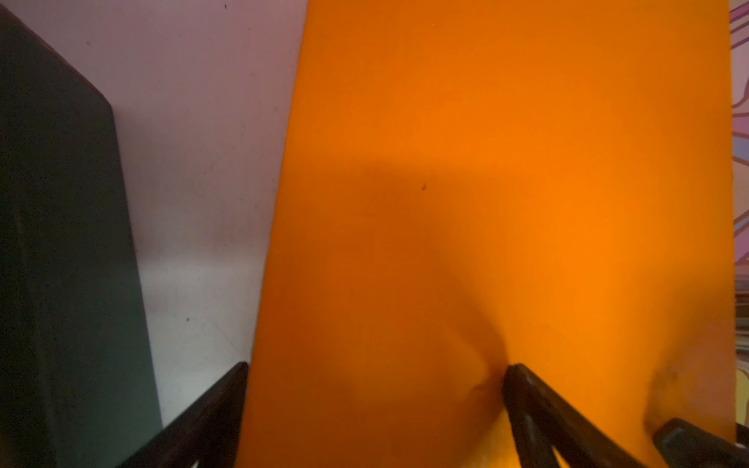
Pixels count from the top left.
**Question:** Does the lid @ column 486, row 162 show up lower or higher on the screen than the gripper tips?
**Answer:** Higher.

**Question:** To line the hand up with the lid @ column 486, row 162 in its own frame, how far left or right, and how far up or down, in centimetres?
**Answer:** Right by 3.8 cm and up by 6.7 cm.

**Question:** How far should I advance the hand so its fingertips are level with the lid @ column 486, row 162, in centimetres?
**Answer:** 2.8 cm.

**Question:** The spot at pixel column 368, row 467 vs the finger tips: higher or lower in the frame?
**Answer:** Lower.

